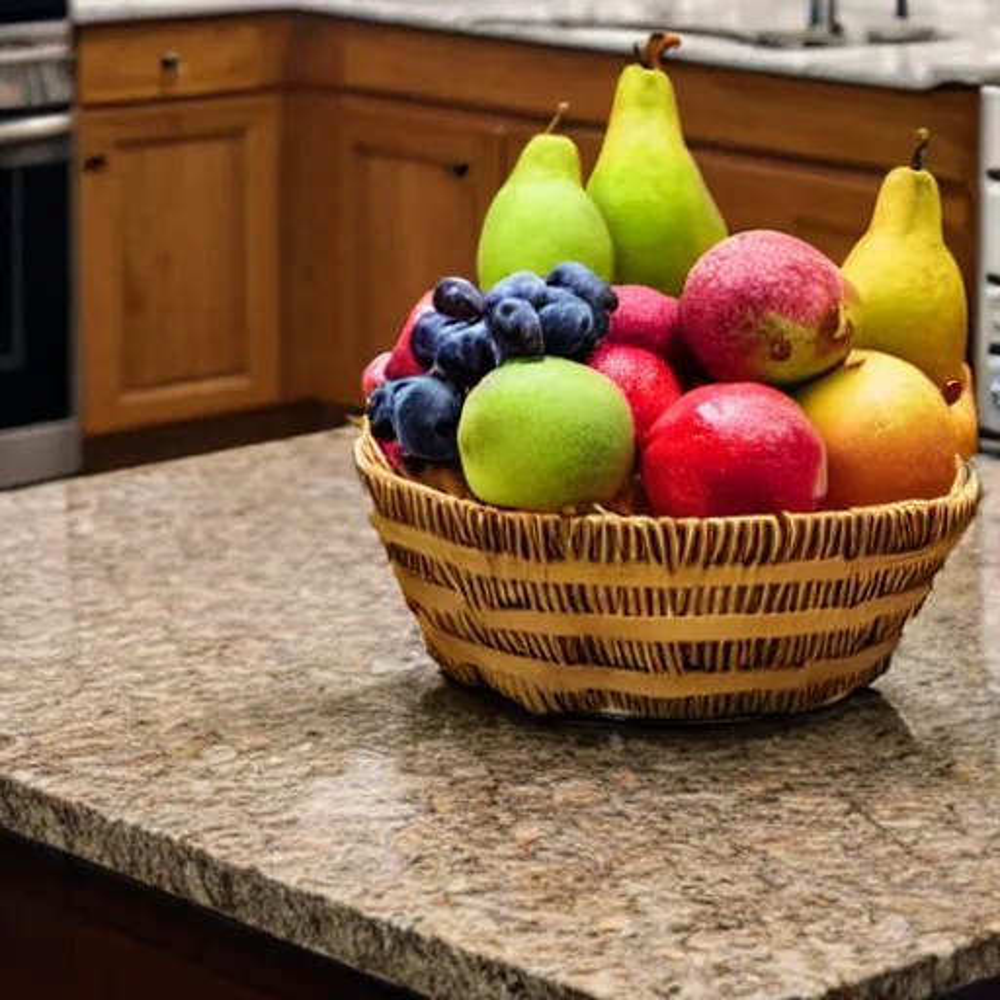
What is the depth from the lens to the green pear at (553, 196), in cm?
166.7
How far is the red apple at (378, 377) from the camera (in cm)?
171.6
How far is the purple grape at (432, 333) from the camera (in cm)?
160.5
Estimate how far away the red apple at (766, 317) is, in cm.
158.4
